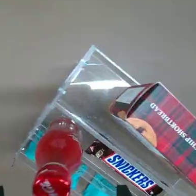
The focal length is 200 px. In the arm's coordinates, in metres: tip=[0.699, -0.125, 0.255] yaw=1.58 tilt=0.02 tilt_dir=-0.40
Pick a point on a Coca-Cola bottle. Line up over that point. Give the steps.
Coca-Cola bottle: at (55, 158)
Where the gripper would land: (62, 186)
Gap right in the image ≈ -0.008 m
Gap up in the image ≈ 0.013 m
Image right, in the arm's axes = (cos(yaw), sin(yaw)) = (cos(1.58), sin(1.58)) = (-0.009, 1.000)
Image up, in the arm's axes = (-sin(yaw), cos(yaw)) = (-1.000, -0.009)
Move = gap right × image right + gap up × image up = -0.008 × (-0.009, 1.000) + 0.013 × (-1.000, -0.009) = (-0.013, -0.008) m
Goal = tip + move = (0.699, -0.125) + (-0.013, -0.008) = (0.686, -0.133) m
Distance to move = √((-0.013)² + (-0.008)²) = 0.015 m
Lined up before the move (within 0.02 m)? 0.015 < 0.02, so yes
